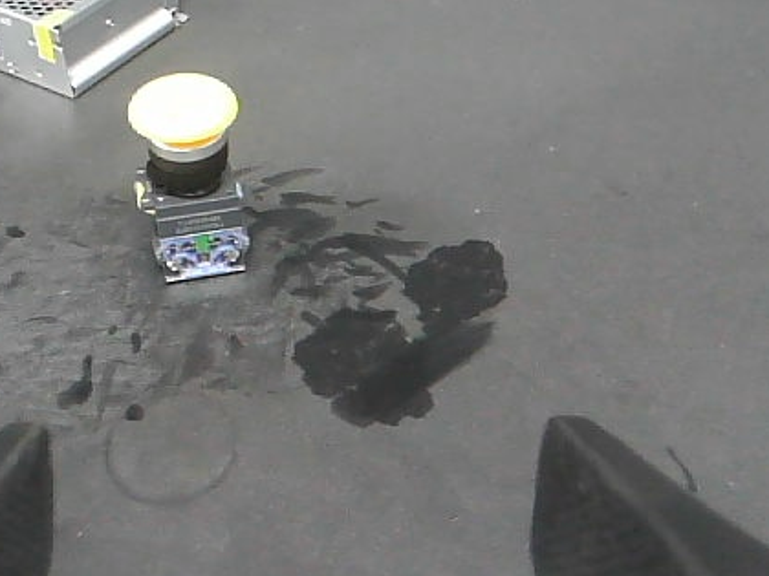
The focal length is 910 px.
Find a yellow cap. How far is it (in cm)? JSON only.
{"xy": [184, 110], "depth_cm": 32.0}
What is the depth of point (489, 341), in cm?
33.7
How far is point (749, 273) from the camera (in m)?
0.361
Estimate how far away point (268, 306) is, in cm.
35.1
